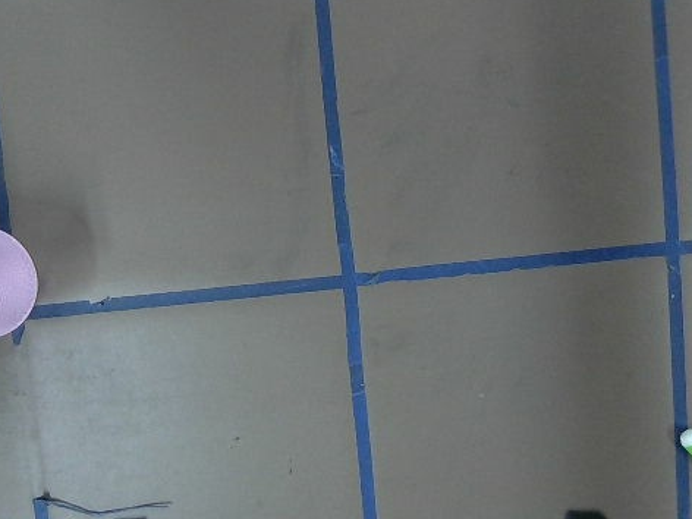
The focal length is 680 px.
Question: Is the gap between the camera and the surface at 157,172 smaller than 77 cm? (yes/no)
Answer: yes

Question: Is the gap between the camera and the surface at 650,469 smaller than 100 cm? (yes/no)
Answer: yes

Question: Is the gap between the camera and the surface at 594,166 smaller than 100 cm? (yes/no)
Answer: yes

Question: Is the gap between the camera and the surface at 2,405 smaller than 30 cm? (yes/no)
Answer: no

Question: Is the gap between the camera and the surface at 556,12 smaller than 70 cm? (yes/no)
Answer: yes

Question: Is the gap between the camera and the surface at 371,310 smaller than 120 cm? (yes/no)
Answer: yes

